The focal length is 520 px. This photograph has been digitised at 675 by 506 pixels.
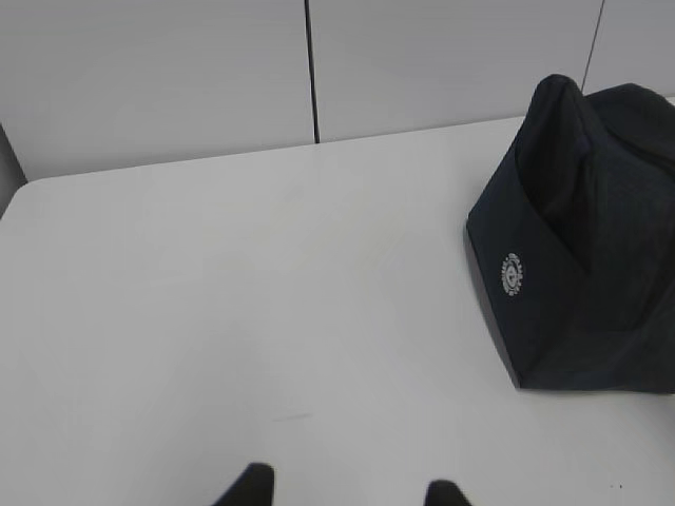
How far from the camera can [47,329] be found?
1.600ft

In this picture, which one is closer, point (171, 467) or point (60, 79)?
point (171, 467)

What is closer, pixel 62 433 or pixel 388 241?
pixel 62 433

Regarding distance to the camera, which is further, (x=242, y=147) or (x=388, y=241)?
(x=242, y=147)

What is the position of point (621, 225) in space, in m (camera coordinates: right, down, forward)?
(0.176, -0.007, 0.325)

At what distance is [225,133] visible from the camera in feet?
2.288

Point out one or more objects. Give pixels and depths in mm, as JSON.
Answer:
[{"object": "lunch bag", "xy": [581, 263], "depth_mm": 346}]

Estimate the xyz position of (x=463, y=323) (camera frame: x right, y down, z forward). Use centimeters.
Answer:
(11.3, 7.8, 46.7)

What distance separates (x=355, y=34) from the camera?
0.642m

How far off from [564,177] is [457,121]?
406 mm

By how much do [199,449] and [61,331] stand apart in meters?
0.194

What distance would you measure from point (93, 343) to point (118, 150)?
0.311 meters

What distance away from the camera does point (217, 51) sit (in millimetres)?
624

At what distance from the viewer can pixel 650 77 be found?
76.7 centimetres

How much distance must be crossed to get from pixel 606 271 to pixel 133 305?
16.16 inches

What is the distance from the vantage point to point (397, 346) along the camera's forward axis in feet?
1.478

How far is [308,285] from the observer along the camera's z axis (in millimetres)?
514

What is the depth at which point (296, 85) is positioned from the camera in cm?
67.1
